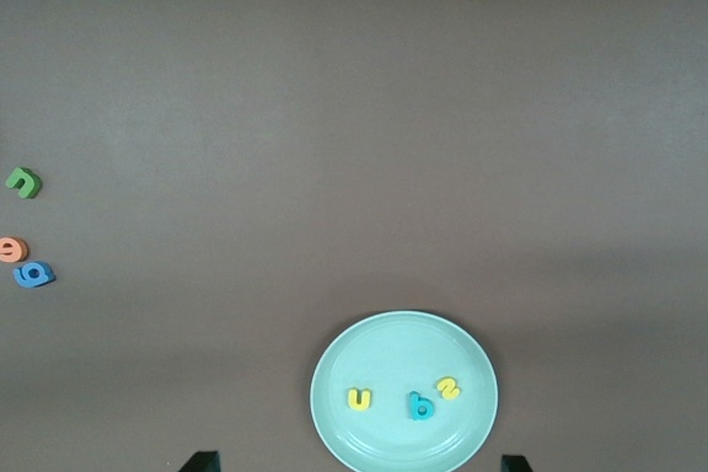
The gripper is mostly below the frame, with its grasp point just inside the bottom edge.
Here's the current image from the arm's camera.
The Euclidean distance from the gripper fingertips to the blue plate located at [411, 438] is 15.2 inches.
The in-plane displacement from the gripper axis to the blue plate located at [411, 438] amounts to 1.2 inches right and 5.8 inches down.
